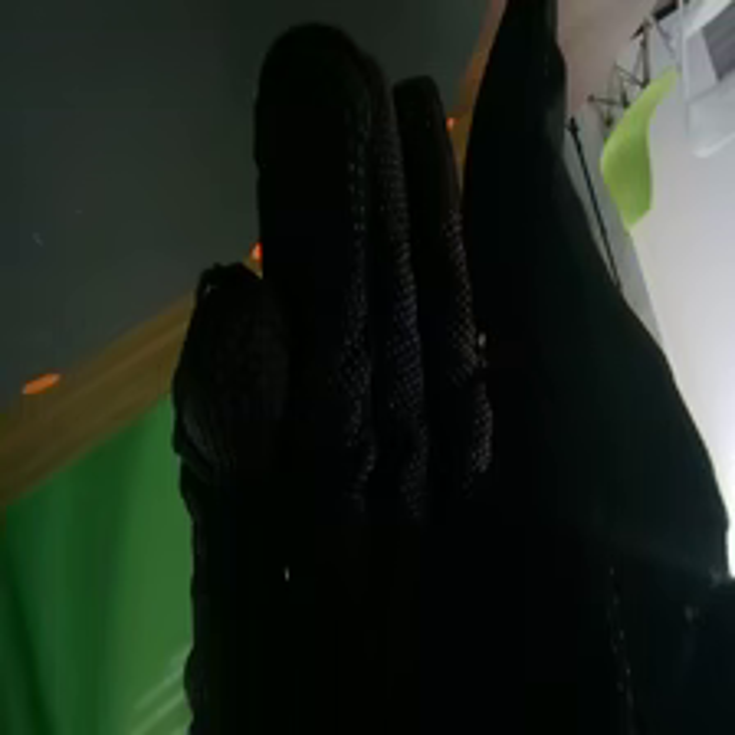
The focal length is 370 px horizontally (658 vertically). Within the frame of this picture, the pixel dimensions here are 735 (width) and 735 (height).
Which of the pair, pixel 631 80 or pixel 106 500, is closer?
pixel 106 500

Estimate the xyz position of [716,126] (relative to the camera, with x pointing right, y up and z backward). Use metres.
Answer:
(1.639, 0.637, -1.748)

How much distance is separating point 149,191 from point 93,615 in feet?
4.091

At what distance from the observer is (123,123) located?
150 mm

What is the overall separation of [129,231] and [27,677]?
134.7cm

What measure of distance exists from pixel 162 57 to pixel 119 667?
1.295m

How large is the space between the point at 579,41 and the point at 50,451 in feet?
1.596

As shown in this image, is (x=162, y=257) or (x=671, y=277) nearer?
(x=162, y=257)

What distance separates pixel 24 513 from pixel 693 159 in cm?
367.1

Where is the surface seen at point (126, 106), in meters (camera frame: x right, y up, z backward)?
(-0.097, 0.058, -0.146)

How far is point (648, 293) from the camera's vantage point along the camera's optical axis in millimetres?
2447

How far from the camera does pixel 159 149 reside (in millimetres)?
168

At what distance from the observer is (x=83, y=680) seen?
1.080 meters

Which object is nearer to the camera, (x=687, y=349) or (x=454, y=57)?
(x=454, y=57)

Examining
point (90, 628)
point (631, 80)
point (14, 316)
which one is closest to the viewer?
point (14, 316)

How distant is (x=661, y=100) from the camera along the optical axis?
96.71 inches

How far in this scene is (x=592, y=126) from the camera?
2.460 metres

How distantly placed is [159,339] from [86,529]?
3.630ft

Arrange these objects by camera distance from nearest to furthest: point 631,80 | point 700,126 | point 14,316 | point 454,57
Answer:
point 14,316, point 454,57, point 700,126, point 631,80

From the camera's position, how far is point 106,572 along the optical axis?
3.600 feet

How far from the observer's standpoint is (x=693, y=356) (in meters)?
2.423

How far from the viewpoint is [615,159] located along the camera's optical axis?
241.5 cm

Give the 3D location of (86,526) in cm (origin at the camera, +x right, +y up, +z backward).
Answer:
(-84.8, -27.1, -109.6)
